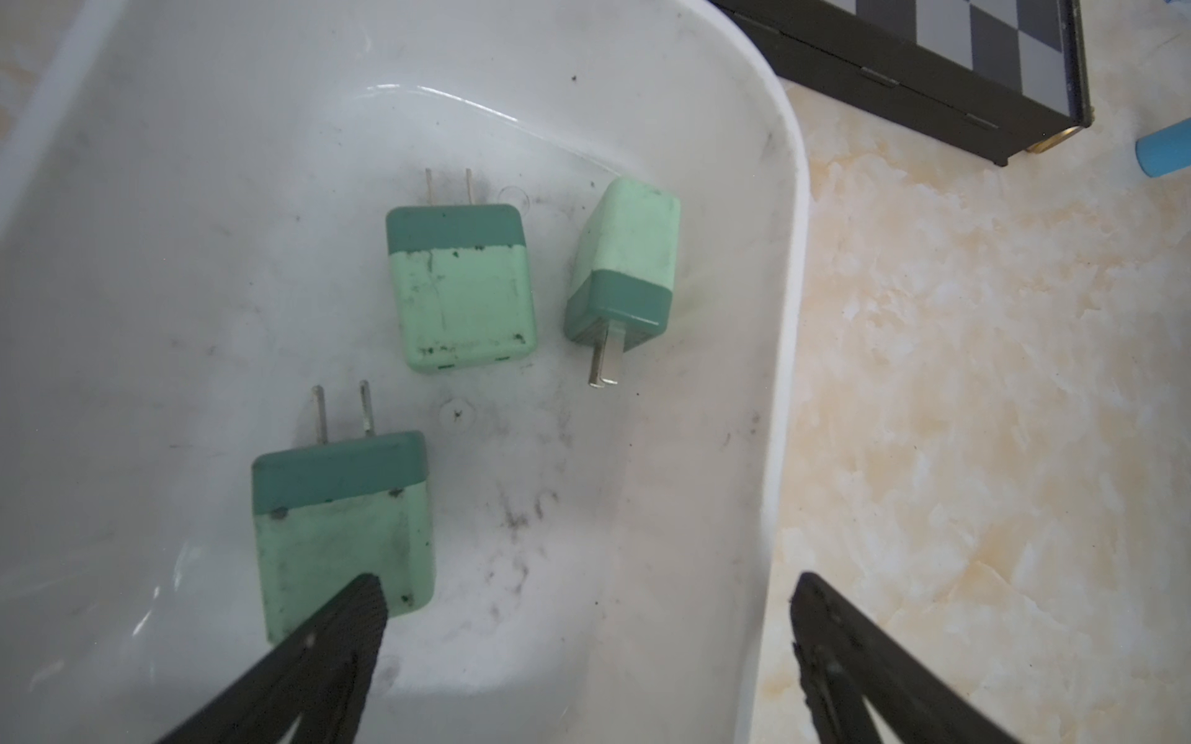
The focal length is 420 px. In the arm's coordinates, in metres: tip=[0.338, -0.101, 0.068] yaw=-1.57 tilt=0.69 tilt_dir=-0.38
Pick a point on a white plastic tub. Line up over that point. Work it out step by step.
White plastic tub: at (225, 135)
Spot straight below the gripper: (546, 542)
Offset right in the image: about -0.093 m
Offset up in the image: about 0.109 m
Image right, in the arm's axes = (cos(yaw), sin(yaw)) = (cos(-1.57), sin(-1.57)) = (0.001, -1.000)
Image up, in the arm's axes = (-sin(yaw), cos(yaw)) = (1.000, 0.001)
Move = offset right * image right + offset up * image up = -0.093 * (0.001, -1.000) + 0.109 * (1.000, 0.001) = (0.109, 0.093) m
New position = tip + move = (0.338, -0.101) + (0.109, 0.093) = (0.447, -0.008) m
Length of the move = sqrt(0.109^2 + 0.093^2) = 0.143 m
Lined up to begin with (within 0.02 m)? 0.143 >= 0.02, so no
